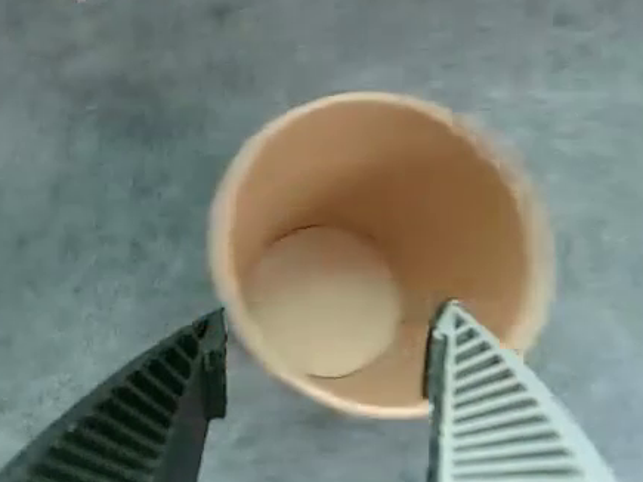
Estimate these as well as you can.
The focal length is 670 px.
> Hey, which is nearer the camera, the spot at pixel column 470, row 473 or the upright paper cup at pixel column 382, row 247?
Pretty sure it's the spot at pixel column 470, row 473.
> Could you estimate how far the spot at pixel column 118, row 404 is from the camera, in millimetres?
The spot at pixel column 118, row 404 sits about 101 mm away.
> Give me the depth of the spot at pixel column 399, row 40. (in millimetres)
262 mm or so.
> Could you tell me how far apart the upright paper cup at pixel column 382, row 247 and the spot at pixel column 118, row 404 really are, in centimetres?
I'd say 14.6 cm.
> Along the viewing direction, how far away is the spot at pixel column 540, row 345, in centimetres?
The depth is 23.6 cm.
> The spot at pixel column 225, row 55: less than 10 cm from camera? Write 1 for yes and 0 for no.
0
